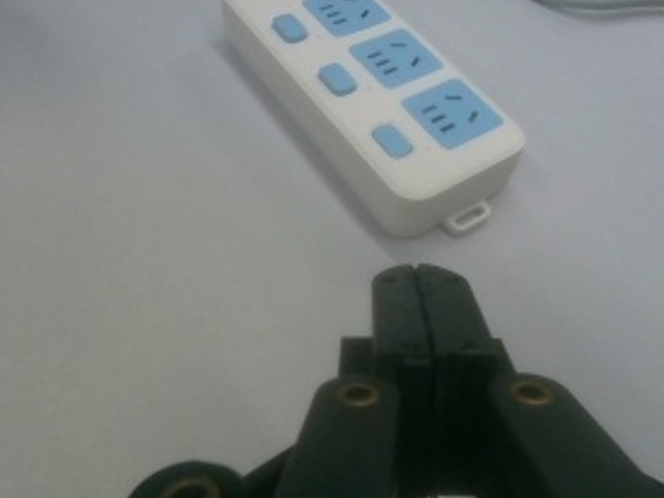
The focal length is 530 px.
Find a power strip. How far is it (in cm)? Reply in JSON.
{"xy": [416, 139], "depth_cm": 22.2}
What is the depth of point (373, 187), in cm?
22.0
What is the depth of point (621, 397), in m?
0.20
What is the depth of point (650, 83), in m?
0.30
